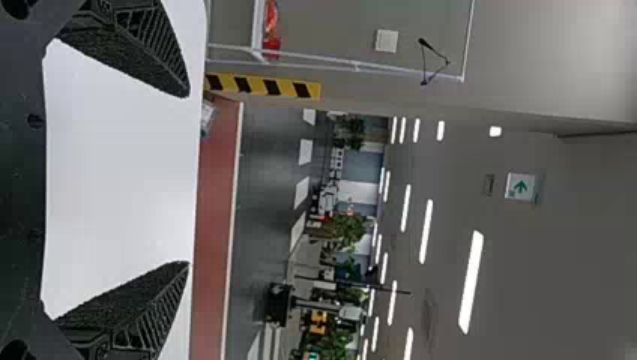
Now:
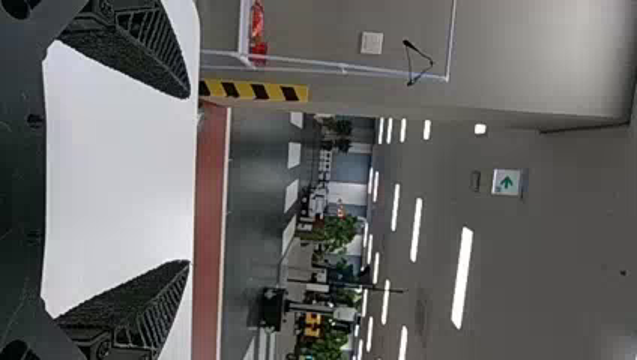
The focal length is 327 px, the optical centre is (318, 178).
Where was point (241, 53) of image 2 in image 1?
[254, 48]
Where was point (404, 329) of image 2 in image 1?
[410, 330]
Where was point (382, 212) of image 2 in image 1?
[392, 212]
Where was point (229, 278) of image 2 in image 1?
[236, 272]
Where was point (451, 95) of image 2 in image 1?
[466, 96]
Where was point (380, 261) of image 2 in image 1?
[389, 262]
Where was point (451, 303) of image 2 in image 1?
[459, 308]
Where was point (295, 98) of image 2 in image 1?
[307, 95]
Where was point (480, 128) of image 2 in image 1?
[495, 130]
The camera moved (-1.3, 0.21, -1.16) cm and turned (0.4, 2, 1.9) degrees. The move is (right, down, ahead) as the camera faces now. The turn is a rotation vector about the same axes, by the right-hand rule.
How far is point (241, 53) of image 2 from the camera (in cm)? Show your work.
Same point in image 1: (254, 48)
Lens distortion: small
With the camera's turn undone = (254, 48) rotated by (-0.4, -2, -1.9) degrees = (238, 52)
Disparity in x = 238 - 241 = -3 px, too small to triangulate
Depth by eye ≈ 164.1 cm
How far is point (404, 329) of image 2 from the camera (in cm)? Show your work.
Same point in image 1: (410, 330)
Lens distortion: small
With the camera's turn undone = (410, 330) rotated by (-0.4, -2, -1.9) degrees = (403, 328)
Disparity in x = 403 - 404 = -1 px, too small to triangulate
Depth by eye ≈ 665.3 cm
